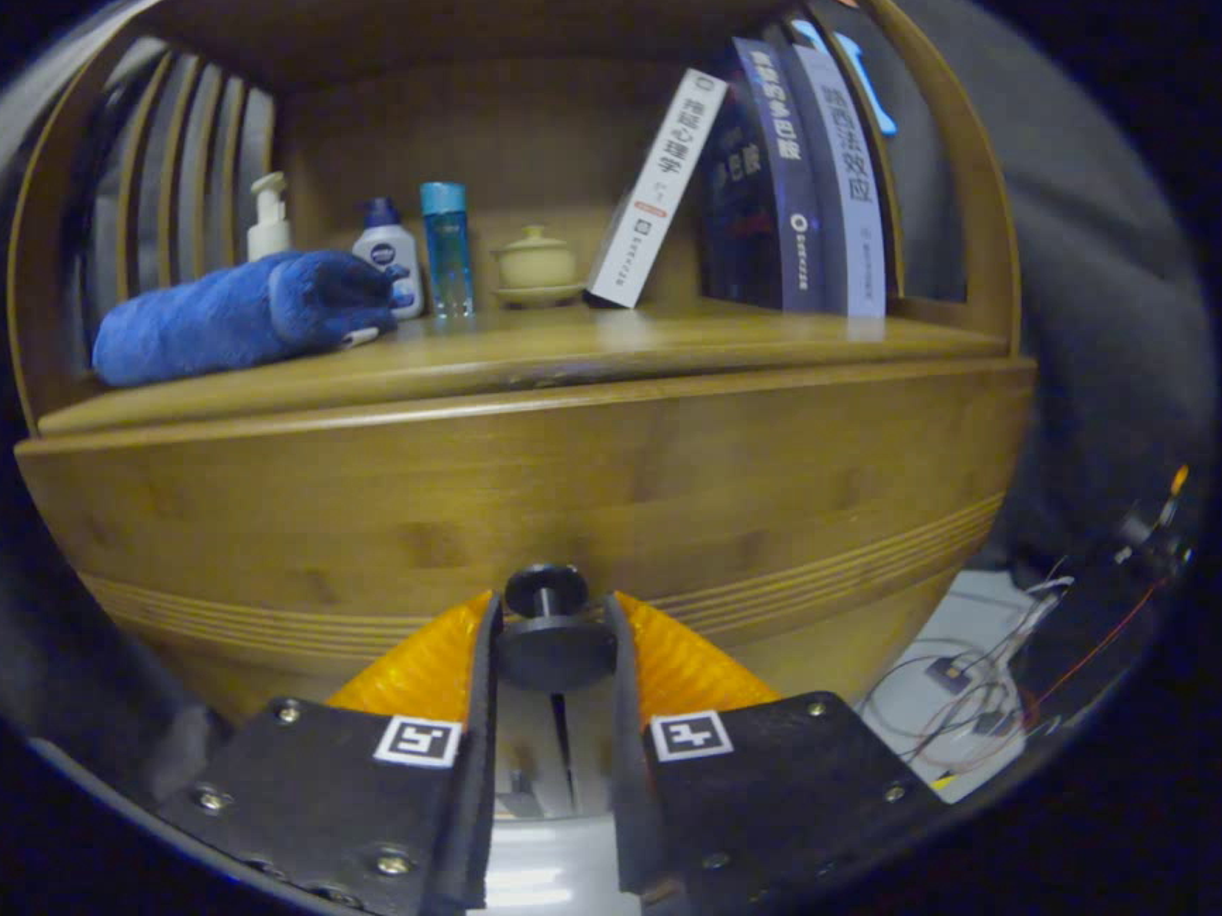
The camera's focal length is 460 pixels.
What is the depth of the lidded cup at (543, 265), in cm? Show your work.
Physical size ≈ 6.6 cm
Edge pixels: (497, 269), (576, 263)
Apparent size = √((576 − 497)² + (269 − 263)²) = 79 px
Depth = focal length × physical size / apparent size = 460 × 6.6 / 79 = 38.4 cm
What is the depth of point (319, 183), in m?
0.394
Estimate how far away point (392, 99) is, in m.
0.368
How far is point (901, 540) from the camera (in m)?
0.161
